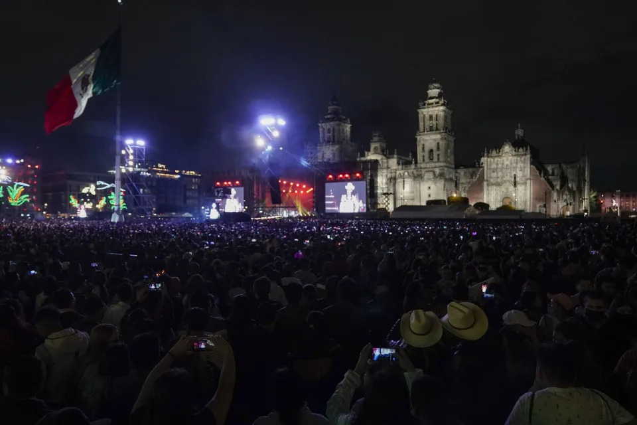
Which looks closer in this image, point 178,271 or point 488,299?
point 488,299

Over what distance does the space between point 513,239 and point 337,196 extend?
46046mm

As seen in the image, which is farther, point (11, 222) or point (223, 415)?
point (11, 222)

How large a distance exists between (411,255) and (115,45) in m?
23.8

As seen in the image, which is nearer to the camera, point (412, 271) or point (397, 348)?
point (397, 348)

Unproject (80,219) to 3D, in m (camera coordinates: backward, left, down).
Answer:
(-52.62, 26.70, 0.78)

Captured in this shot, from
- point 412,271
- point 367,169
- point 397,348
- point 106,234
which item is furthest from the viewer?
point 367,169

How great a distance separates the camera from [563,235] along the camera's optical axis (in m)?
20.4

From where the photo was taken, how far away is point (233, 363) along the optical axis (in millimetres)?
3447

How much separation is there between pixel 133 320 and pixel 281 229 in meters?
22.4

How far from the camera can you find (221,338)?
356 cm

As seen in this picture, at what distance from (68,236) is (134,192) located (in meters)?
54.6

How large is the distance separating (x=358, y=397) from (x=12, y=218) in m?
72.8

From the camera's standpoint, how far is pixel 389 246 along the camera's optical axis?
16.0 meters

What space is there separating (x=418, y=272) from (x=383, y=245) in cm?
538

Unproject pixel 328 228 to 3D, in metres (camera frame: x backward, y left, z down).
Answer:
(-28.97, -0.59, 0.96)

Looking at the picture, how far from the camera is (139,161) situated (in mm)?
73688

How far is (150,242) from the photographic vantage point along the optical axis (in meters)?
16.7

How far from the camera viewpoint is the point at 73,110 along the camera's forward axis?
26.4 m

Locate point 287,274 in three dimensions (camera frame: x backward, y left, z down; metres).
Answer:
(-9.20, 0.61, 1.22)

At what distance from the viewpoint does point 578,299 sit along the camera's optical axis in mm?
6652

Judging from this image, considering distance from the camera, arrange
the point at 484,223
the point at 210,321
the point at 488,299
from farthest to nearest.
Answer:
the point at 484,223 → the point at 488,299 → the point at 210,321

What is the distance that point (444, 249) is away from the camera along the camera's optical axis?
531 inches
